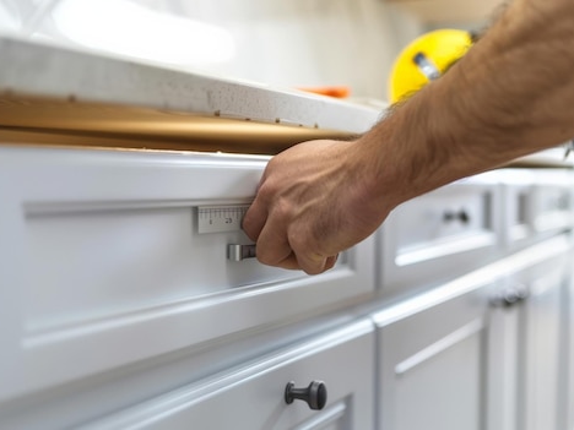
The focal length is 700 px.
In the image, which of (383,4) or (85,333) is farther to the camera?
(383,4)

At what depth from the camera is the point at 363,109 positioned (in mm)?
660

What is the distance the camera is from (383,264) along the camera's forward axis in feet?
2.27

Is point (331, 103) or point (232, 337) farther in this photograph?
point (331, 103)

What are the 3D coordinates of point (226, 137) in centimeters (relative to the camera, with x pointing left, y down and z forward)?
(5, -7, 59)

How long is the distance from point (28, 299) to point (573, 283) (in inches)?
48.7

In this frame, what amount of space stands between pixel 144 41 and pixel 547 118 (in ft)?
2.38

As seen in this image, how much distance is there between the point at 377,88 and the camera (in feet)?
5.59

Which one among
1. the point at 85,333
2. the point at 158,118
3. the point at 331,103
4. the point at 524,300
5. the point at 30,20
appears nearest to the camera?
the point at 85,333

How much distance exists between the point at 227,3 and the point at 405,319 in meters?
0.66

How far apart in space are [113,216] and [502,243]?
74 cm

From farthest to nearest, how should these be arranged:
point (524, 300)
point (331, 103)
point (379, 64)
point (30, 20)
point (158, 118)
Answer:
point (379, 64), point (524, 300), point (30, 20), point (331, 103), point (158, 118)

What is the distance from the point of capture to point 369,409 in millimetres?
669

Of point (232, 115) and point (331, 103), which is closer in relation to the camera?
point (232, 115)

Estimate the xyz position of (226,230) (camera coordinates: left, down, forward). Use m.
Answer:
(0.04, 0.01, 0.49)

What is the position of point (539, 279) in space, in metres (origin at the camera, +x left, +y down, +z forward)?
(-0.42, 0.11, 1.15)

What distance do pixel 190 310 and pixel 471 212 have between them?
559mm

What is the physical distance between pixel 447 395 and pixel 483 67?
543 millimetres

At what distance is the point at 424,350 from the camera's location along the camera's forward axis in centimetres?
78

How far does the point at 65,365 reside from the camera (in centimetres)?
37

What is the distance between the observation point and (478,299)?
0.91 meters

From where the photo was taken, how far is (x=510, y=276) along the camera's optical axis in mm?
1023

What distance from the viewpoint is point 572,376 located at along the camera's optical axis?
1359 millimetres
